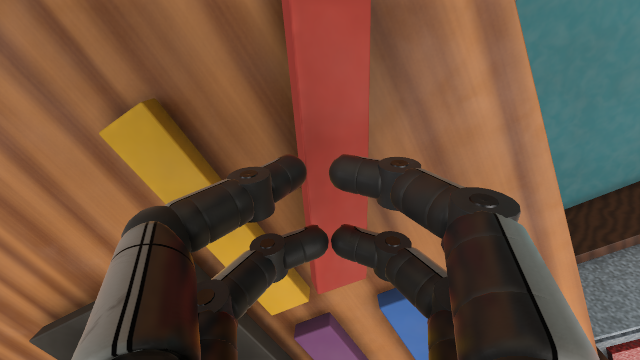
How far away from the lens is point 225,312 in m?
0.09

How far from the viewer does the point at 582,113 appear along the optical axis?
97.4 cm

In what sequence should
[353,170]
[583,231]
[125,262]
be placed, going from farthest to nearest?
[583,231]
[353,170]
[125,262]

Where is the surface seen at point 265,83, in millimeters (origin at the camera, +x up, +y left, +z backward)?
(68, 39, -195)

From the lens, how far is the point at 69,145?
0.22 meters

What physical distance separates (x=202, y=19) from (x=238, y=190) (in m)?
0.14

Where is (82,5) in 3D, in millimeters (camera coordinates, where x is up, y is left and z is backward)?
(112, 153, -177)

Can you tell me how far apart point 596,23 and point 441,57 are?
1.10m

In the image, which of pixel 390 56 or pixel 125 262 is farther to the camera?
pixel 390 56

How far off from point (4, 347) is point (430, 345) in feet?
1.74

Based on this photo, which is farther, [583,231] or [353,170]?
[583,231]

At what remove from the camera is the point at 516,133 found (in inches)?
8.10

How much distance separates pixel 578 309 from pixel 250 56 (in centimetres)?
39.6

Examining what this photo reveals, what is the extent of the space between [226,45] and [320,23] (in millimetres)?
77

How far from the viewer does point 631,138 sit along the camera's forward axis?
1.01m

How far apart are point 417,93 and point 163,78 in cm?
18.0

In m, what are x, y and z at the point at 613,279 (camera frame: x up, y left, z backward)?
(-0.327, -0.964, -0.905)

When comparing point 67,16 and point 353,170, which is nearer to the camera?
point 353,170

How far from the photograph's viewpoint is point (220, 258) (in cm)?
24.6

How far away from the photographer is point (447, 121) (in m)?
0.20

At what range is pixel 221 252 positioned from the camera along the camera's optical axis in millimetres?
243

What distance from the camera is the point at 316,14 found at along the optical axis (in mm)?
139

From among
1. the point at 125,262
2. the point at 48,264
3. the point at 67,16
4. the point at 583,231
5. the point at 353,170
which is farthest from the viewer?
the point at 583,231
